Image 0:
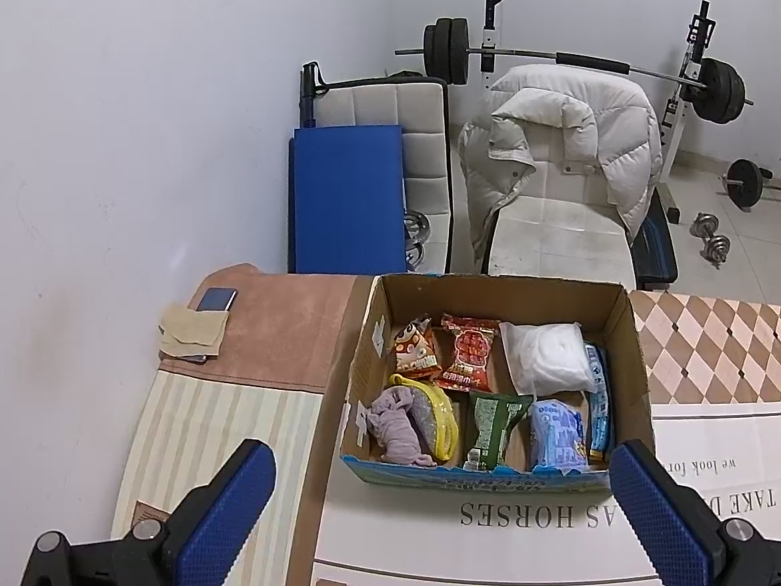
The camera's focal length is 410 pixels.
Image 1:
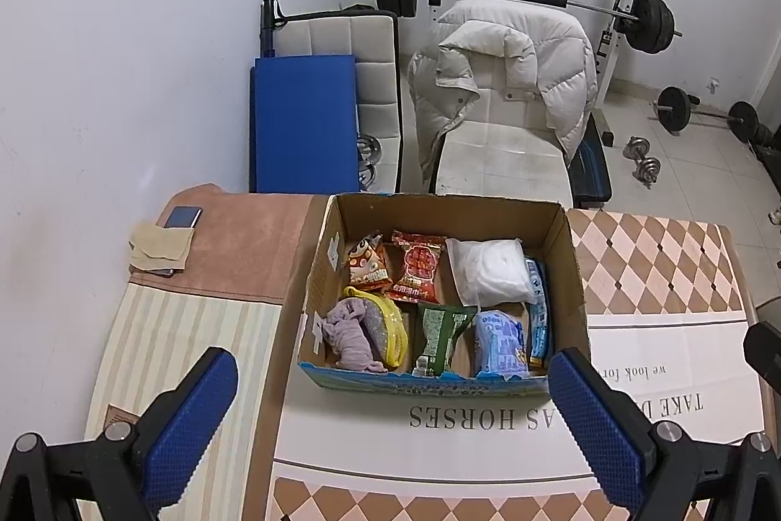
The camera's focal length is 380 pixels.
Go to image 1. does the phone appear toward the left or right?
left

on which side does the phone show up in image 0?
left

